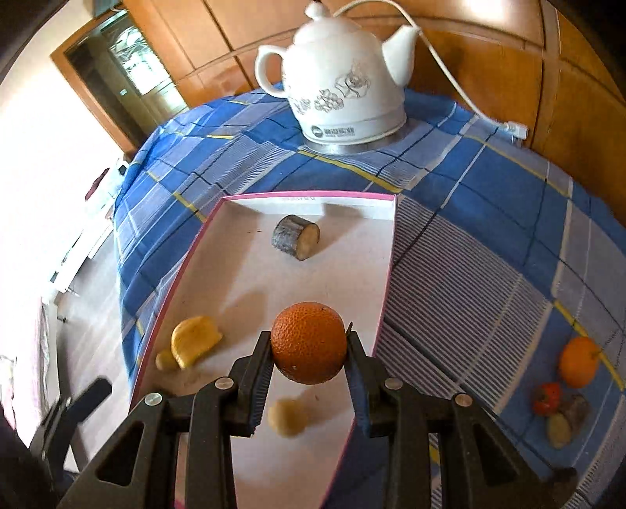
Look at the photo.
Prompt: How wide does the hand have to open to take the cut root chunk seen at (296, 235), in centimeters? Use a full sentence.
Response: The true width of the cut root chunk seen at (296, 235) is 3.7 centimeters.

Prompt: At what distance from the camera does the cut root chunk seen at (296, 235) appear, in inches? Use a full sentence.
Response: The z-distance from the camera to the cut root chunk seen at (296, 235) is 7.3 inches.

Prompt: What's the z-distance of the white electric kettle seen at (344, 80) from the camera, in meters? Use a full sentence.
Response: From the lens, the white electric kettle seen at (344, 80) is about 0.187 meters away.

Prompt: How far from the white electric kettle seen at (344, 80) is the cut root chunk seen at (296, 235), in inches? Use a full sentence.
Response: The segment joining the cut root chunk seen at (296, 235) and the white electric kettle seen at (344, 80) has a length of 6.9 inches.

